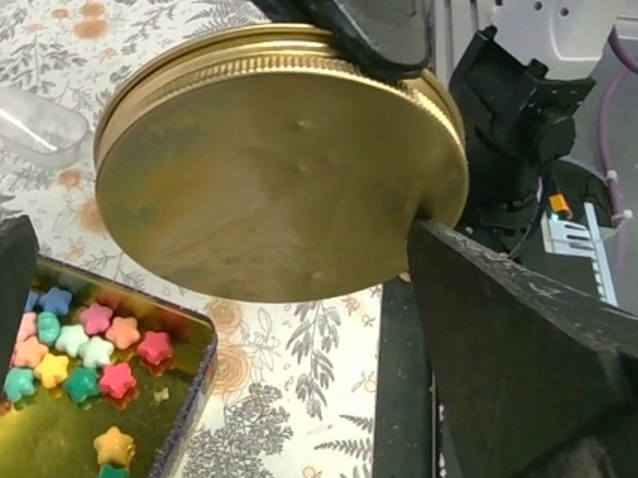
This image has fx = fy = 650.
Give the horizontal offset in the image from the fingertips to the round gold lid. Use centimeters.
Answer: right: 1.1
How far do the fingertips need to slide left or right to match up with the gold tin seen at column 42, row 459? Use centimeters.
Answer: left: 11.4
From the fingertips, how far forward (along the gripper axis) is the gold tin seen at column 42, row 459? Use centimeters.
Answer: 3.2
